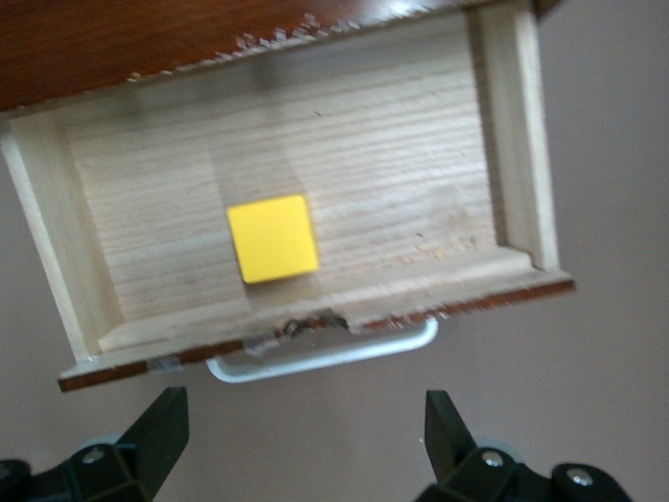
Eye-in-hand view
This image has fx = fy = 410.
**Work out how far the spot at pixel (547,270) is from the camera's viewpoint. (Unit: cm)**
26cm

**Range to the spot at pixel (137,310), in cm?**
31cm

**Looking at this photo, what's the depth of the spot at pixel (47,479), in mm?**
104mm

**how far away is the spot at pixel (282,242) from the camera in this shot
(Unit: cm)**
26cm

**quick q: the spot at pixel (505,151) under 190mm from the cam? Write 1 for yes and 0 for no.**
0

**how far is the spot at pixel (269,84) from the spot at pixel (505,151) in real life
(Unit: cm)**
17cm

